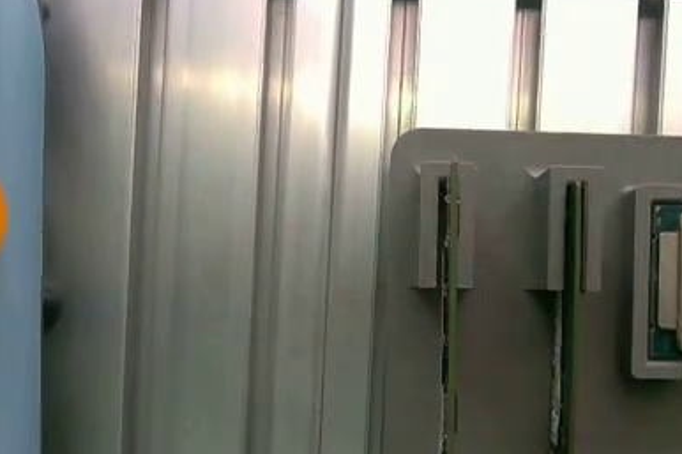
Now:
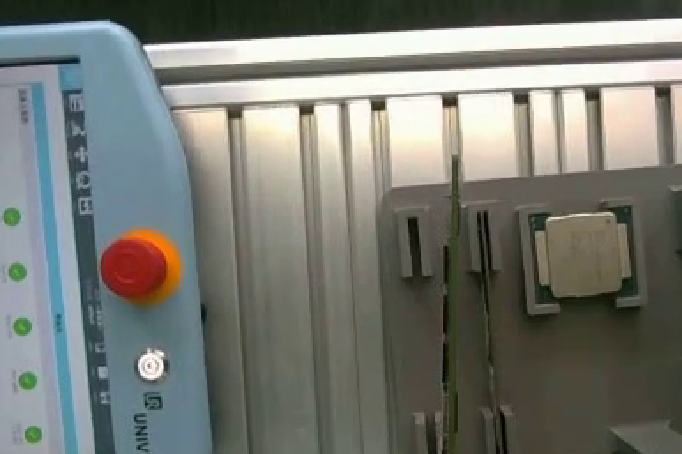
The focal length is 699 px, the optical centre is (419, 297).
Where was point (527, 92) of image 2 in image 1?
out of view
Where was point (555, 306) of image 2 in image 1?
[681, 367]
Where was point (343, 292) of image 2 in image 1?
[311, 300]
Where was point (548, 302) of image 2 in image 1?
[670, 360]
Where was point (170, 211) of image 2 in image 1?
out of view
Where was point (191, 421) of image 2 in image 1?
out of view
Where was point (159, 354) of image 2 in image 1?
out of view
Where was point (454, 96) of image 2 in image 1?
out of view
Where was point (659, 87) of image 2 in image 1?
out of view
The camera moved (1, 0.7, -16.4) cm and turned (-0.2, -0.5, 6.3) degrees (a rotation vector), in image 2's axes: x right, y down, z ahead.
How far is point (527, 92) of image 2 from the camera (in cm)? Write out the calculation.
In image 1: out of view, so can't triangulate
Depth ≈ 38.9 cm
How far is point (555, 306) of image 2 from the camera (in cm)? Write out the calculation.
In image 1: (681, 367)
Lens distortion: small
Corrected for the turn = (681, 367) rotated by (0.2, 0.5, -6.3) degrees = (694, 335)
Parallax in x = 694 − 555 = 139 px
Pixels from centre = 694 − 419 = 275 px
Depth = (focal length × move right − pixels from centre × move ahead) / parallax = (699 × 1 − 275 × (-16.4)) / 139 = (699 − (-4510)) / 139 = 5209 / 139 = 37.5 cm
